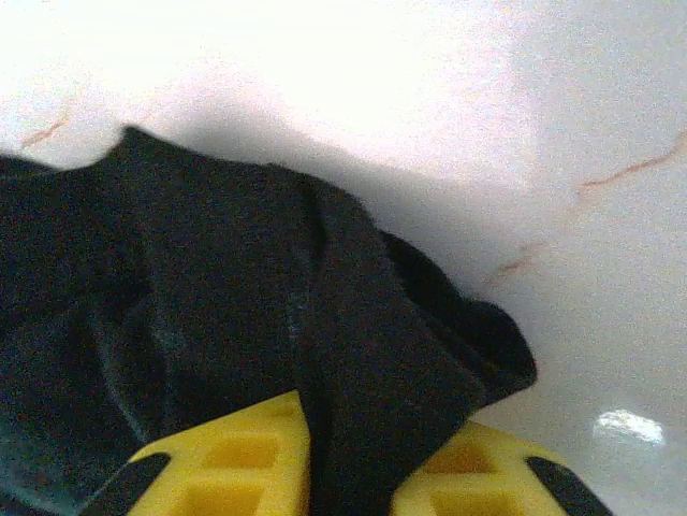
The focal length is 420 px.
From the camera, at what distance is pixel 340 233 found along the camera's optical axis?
0.07 metres

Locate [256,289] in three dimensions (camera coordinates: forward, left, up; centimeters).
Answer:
(8.9, 1.8, -0.7)

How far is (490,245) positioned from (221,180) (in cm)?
5.5

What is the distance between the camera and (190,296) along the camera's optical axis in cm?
9.3

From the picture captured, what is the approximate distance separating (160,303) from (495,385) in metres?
0.07

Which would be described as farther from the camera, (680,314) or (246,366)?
(246,366)

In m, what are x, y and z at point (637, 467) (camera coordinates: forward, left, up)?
(0.074, -0.052, -0.037)

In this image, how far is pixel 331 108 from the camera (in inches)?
3.03

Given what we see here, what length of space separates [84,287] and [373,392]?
0.09 m

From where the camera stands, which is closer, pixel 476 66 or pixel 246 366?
pixel 476 66

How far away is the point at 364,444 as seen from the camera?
0.201ft

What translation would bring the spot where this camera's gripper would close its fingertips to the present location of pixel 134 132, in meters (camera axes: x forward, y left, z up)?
(0.003, 0.049, 0.063)

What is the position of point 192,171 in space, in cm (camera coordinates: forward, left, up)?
(9.0, 3.2, 1.8)

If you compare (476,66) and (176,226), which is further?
(176,226)

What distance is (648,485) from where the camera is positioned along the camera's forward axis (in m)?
0.07

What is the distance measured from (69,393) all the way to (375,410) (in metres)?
0.10

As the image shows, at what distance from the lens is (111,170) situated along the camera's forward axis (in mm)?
107

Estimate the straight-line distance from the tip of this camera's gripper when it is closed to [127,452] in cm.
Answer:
6.7

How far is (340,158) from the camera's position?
0.08 m

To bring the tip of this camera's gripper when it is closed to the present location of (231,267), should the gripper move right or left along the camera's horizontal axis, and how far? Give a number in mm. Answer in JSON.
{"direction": "left", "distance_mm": 25}

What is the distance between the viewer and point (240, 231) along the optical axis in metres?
0.09

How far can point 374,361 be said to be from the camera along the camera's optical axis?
0.204ft

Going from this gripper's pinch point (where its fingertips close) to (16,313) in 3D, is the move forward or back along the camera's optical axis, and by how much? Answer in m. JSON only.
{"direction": "forward", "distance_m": 0.023}

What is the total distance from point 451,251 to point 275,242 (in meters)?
0.03
